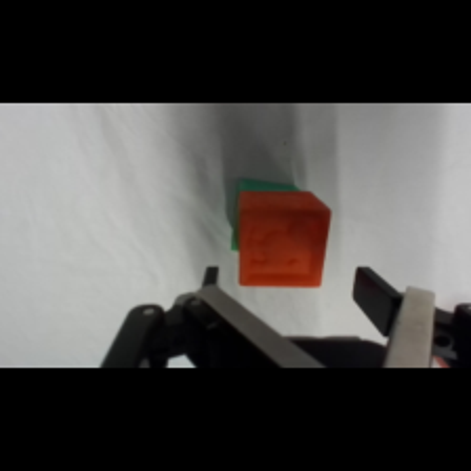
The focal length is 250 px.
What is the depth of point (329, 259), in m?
0.28
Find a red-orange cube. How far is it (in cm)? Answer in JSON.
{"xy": [282, 236], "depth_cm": 16.6}
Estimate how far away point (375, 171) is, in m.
0.25
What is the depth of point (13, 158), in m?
0.24
